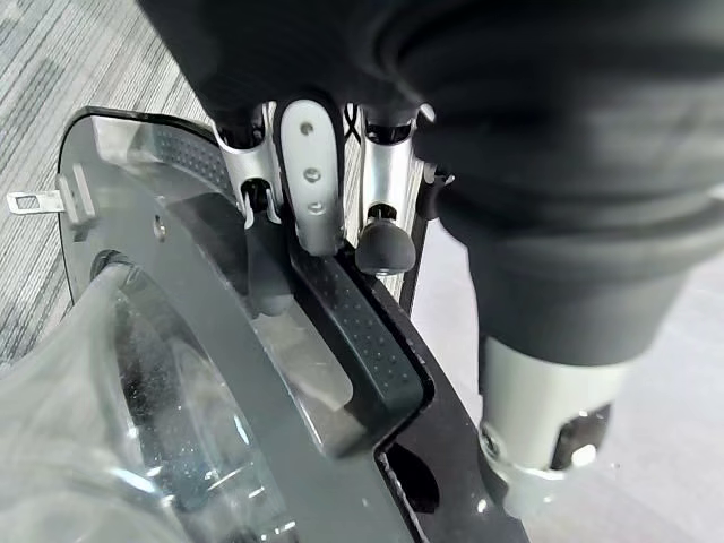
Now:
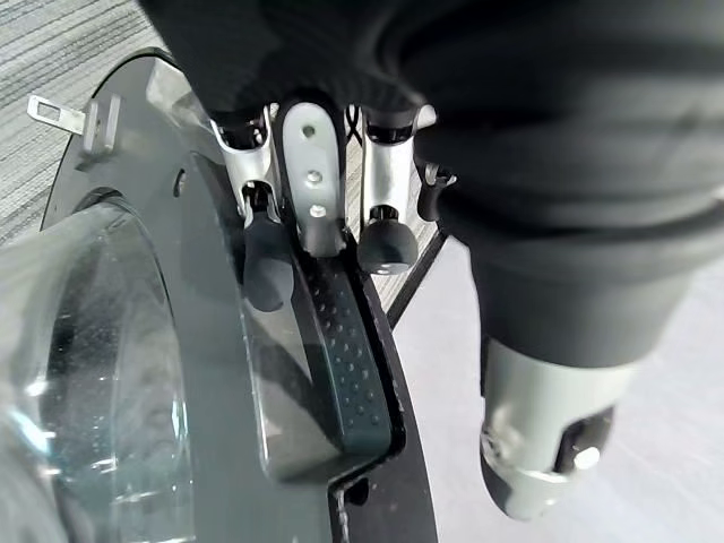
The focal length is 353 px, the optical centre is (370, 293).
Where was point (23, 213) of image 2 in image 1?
[45, 293]
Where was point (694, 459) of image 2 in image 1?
out of view
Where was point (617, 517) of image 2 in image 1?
[690, 362]
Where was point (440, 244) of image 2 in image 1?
hidden
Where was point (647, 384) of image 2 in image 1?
hidden
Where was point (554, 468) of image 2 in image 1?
on the gripper
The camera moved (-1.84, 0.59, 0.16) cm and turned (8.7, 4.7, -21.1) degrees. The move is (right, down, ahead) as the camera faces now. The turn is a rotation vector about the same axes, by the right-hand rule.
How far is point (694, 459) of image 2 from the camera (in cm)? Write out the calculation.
Match in image 1: out of view, so can't triangulate
Depth ~ 59.9 cm
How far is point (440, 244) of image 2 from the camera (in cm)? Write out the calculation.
Match in image 1: hidden, so can't triangulate
Depth ~ 120.5 cm
